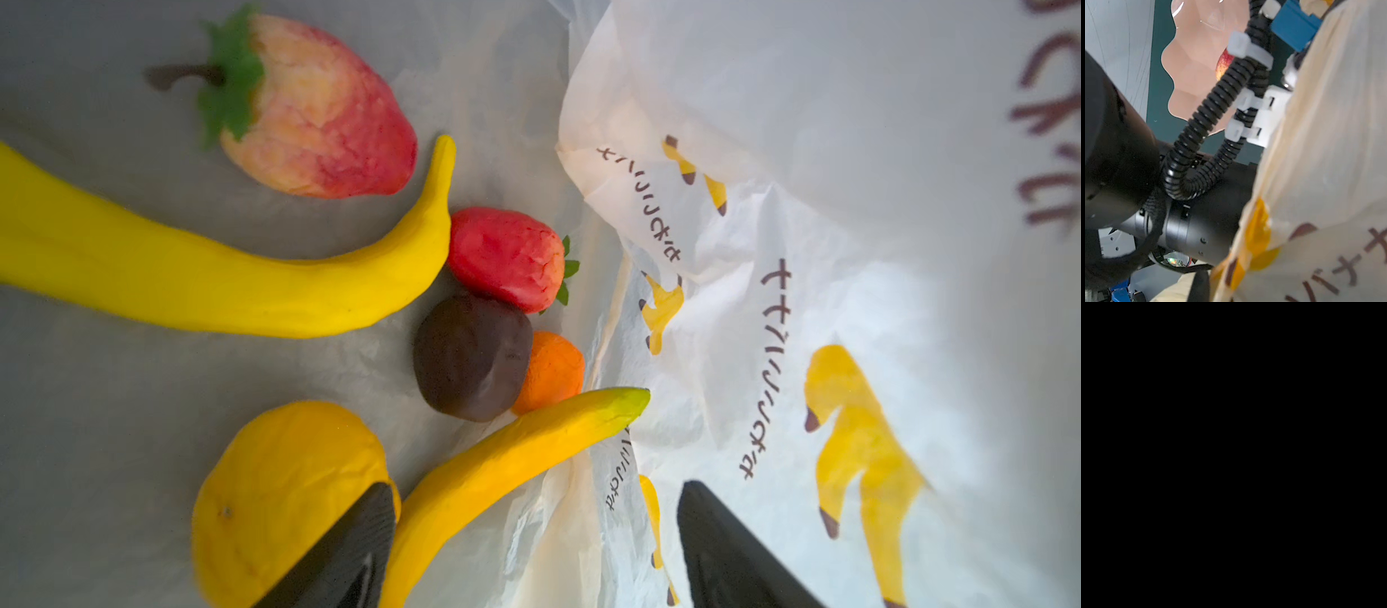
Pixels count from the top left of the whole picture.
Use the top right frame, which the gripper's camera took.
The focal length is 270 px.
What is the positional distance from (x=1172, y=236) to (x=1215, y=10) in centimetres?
39.5

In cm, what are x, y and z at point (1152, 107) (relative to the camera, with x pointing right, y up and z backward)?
(-23.8, 11.4, -71.0)

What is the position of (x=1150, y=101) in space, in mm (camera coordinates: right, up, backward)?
(-246, 131, -718)

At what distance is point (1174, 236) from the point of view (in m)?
0.172

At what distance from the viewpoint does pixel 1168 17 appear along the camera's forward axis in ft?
1.975

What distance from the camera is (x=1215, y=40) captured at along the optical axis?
0.464m

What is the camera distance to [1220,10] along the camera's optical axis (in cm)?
44.5

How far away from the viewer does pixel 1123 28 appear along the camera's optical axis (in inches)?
25.73

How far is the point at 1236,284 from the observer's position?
7.8 cm

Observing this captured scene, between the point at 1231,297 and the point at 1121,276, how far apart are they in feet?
0.197

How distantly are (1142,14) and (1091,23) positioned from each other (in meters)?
0.134

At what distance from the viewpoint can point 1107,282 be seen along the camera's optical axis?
107 mm

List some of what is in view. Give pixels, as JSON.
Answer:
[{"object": "reddish fruit", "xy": [1223, 63]}]

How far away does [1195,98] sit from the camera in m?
0.466
